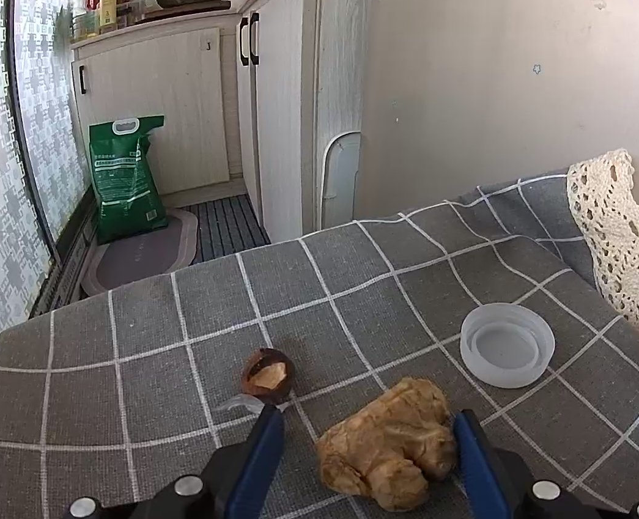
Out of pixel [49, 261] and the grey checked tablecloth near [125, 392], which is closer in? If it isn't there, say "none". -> The grey checked tablecloth near [125, 392].
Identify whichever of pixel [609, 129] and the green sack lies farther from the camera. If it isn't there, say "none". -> The green sack.
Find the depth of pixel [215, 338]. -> 14.8 centimetres.
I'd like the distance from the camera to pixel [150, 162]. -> 124.9 centimetres.
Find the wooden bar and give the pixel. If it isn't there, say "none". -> none
